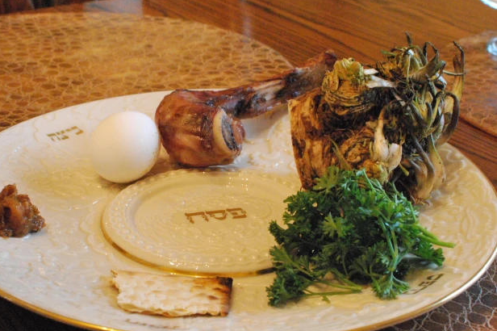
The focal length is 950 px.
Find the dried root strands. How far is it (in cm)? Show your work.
Location: (382, 119)
Endpoints: (294, 147), (461, 94)
Apparent size = sqrt((461 - 294)^2 + (147 - 94)^2) = 175 px
Actual size ≈ 9.4 cm
Depth = focal length * actual size / apparent size = 950 * 9.4 / 175 = 51.0 cm
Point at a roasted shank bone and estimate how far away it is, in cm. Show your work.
Location: (223, 112)
Endpoints: (162, 143), (336, 57)
Apparent size = sqrt((336 - 162)^2 + (143 - 57)^2) = 194 px
Actual size ≈ 12.2 cm
Depth = focal length * actual size / apparent size = 950 * 12.2 / 194 = 59.7 cm
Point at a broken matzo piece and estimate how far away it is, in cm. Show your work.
Location: (173, 293)
Endpoints: (111, 282), (229, 298)
Apparent size = sqrt((229 - 111)^2 + (298 - 282)^2) = 119 px
Actual size ≈ 5.8 cm
Depth = focal length * actual size / apparent size = 950 * 5.8 / 119 = 46.3 cm
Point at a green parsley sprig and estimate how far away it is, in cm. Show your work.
Location: (348, 239)
Endpoints: (270, 252), (453, 244)
Apparent size = sqrt((453 - 270)^2 + (252 - 244)^2) = 183 px
Actual size ≈ 9.0 cm
Depth = focal length * actual size / apparent size = 950 * 9.0 / 183 = 46.7 cm
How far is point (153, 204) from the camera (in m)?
0.568
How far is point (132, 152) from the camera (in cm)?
57.6
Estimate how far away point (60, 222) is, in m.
0.547
